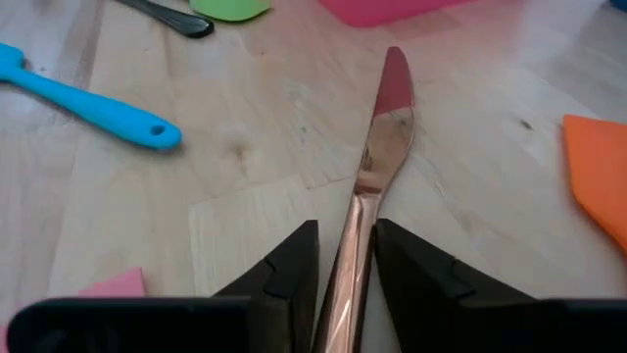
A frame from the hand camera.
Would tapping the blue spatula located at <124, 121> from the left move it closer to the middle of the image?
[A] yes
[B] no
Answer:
[A] yes
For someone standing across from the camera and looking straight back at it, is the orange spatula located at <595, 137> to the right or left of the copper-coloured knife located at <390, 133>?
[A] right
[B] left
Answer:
[B] left
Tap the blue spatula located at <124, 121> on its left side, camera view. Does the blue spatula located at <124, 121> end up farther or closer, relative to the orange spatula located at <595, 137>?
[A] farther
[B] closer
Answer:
[B] closer
